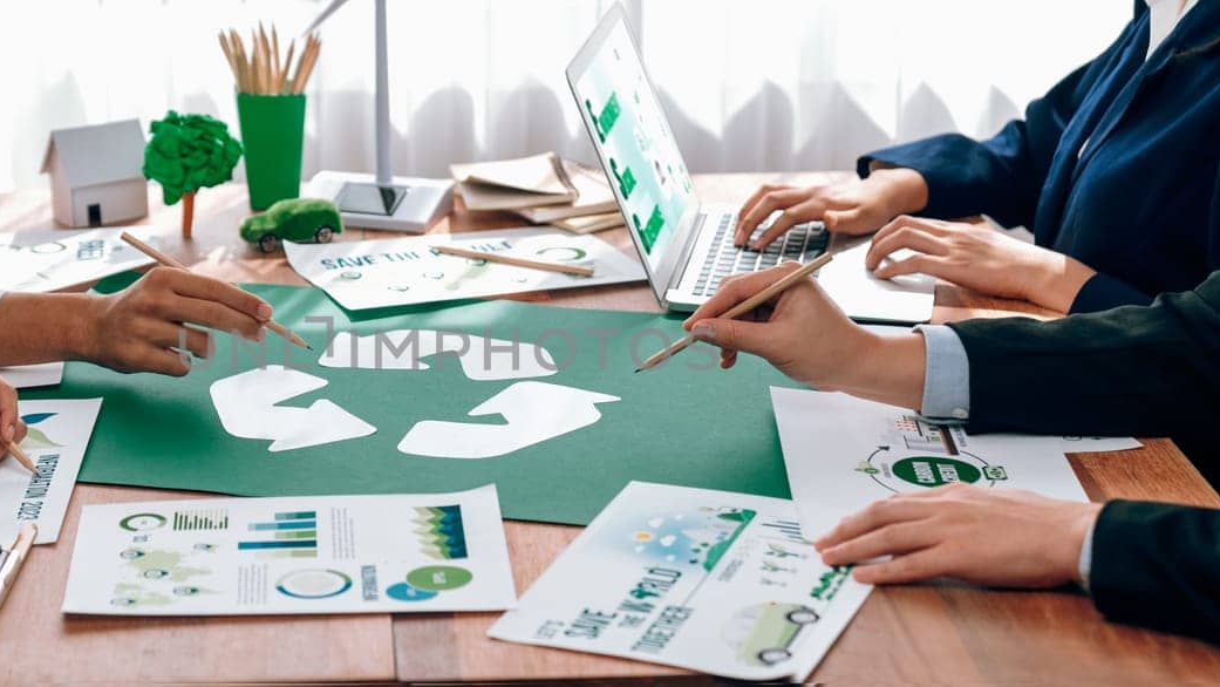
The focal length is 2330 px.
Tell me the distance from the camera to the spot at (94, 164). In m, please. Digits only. 2.24
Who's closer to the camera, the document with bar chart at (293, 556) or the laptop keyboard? document with bar chart
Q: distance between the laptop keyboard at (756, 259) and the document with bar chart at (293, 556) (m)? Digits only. 0.76
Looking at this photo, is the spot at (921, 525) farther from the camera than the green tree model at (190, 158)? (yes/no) no
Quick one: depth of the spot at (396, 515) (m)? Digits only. 1.52
